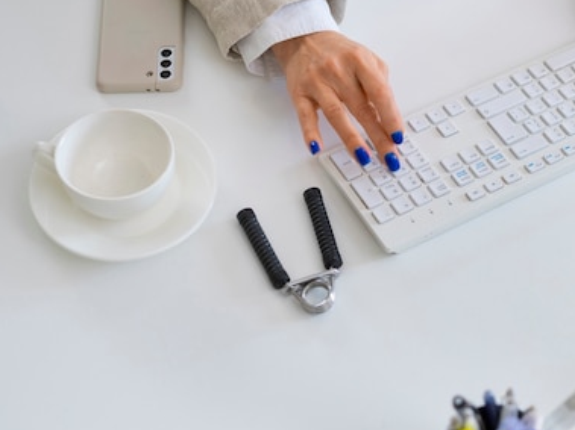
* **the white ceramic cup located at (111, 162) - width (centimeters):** 9.5
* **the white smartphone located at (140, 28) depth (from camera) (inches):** 55.6
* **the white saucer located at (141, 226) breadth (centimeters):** 15.3
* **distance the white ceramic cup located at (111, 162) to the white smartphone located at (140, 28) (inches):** 6.4
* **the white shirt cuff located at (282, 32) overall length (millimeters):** 96
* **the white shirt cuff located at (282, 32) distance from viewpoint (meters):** 1.393
